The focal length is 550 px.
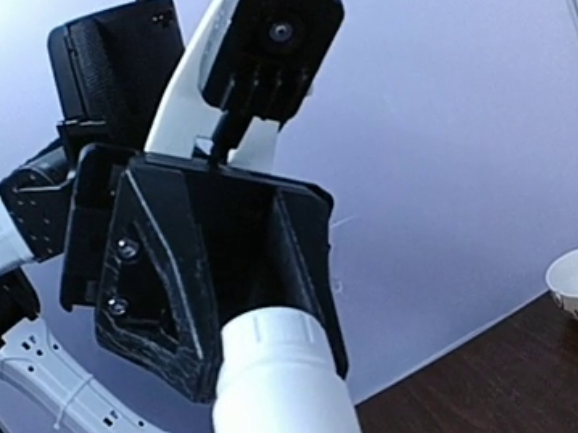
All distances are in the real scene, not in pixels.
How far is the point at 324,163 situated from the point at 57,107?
326 mm

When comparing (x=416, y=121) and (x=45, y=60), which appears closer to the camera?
(x=45, y=60)

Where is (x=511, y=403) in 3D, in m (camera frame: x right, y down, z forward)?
(0.248, 0.206, 0.550)

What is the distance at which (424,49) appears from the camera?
26.55 inches

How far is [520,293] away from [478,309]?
0.255ft

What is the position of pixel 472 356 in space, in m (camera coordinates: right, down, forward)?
(0.236, 0.178, 0.658)

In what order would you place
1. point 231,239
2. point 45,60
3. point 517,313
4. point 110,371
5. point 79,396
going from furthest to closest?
point 517,313 → point 110,371 → point 45,60 → point 79,396 → point 231,239

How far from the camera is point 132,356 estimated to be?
16.1 cm

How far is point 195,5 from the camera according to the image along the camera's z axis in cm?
59.4

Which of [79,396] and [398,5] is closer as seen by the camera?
[79,396]

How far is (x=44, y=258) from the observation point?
0.321m

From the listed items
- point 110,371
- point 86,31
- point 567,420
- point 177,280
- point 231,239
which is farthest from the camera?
point 110,371

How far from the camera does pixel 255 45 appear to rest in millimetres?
167

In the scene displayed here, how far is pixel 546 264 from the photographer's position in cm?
77.7

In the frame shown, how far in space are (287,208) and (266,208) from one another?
1.1cm

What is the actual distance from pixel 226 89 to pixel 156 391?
22.92 inches

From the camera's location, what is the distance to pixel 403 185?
0.701 metres

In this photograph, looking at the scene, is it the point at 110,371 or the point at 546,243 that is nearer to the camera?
the point at 110,371

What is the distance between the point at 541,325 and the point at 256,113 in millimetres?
603

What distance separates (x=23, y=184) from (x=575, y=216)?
0.770 m

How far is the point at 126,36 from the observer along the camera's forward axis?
23.4 cm

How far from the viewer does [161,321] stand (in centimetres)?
17.8

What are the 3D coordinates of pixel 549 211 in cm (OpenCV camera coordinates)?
(39.2, -1.1, 76.1)
